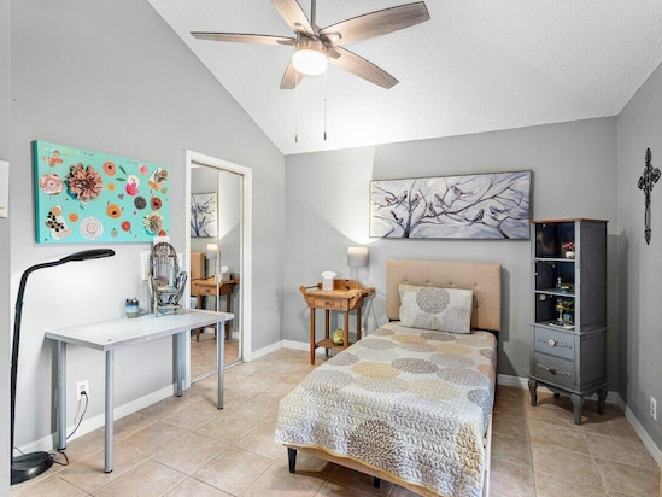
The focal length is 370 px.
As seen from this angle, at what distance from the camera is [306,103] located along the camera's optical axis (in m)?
3.70

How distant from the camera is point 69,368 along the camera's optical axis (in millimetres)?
2486

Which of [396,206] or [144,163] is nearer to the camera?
[144,163]

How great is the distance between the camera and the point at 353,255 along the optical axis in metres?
4.10

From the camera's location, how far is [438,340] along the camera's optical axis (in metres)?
3.09

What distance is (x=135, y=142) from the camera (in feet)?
9.44

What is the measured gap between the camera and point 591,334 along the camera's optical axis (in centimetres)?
292

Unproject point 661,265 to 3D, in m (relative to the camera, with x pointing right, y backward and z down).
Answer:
(2.05, -2.32, 0.11)

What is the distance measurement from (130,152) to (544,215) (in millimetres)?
3638

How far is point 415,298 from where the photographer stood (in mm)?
3558

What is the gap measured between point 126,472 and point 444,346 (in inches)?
91.1

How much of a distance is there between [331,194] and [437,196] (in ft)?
4.16

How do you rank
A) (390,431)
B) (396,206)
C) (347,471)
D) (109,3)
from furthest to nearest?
1. (396,206)
2. (109,3)
3. (347,471)
4. (390,431)

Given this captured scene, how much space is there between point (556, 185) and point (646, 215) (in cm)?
94

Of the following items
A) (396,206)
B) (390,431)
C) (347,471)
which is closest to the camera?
(390,431)

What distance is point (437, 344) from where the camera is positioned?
2.97 meters

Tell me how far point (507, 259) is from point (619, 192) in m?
1.04

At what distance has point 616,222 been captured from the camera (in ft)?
10.4

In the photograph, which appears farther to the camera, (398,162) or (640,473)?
(398,162)

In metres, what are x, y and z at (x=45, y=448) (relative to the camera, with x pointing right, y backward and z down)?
(-1.86, -2.34, 1.30)

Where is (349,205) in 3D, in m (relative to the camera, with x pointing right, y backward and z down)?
(0.21, -4.33, -0.51)

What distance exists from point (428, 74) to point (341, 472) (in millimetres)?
3017

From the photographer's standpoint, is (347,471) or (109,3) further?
(109,3)
